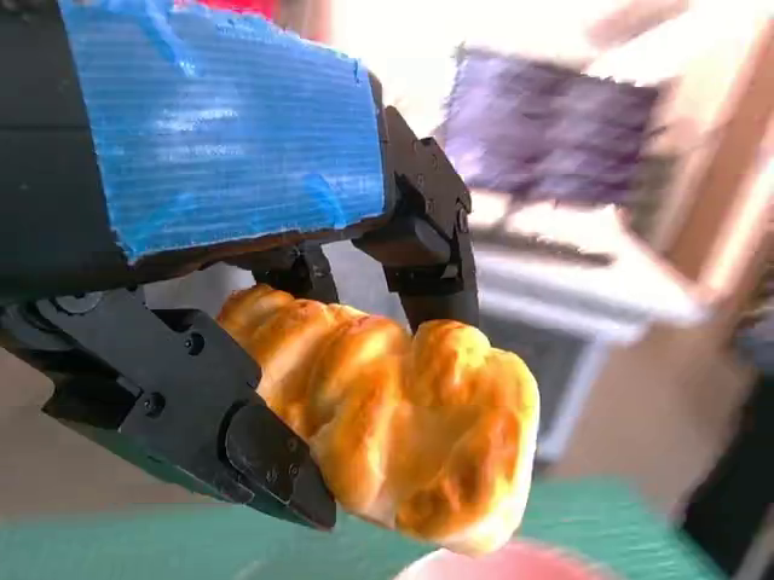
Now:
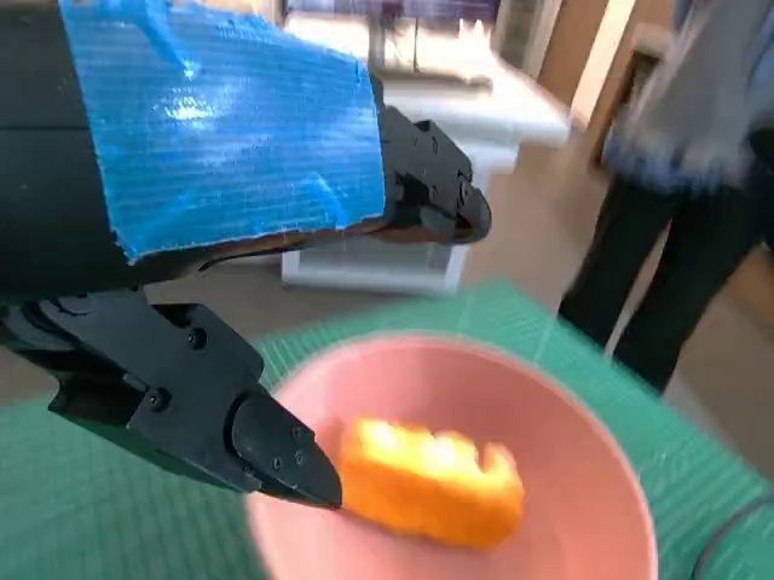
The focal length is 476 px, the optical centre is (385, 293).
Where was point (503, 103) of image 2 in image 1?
[623, 275]
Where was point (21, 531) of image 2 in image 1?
out of view
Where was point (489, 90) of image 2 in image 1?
[609, 263]
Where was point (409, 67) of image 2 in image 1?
[533, 236]
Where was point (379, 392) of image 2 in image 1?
out of view
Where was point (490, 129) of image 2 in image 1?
[609, 305]
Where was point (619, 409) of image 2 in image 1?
out of view
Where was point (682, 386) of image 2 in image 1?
out of view
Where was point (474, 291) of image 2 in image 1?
[580, 486]
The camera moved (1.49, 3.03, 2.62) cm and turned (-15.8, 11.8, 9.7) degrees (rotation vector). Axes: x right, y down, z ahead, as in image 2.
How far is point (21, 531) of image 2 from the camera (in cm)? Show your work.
In image 1: out of view, so can't triangulate
Depth by eye: about 27.1 cm
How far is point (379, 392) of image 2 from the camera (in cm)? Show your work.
In image 1: out of view, so can't triangulate
Depth by eye: about 30.9 cm
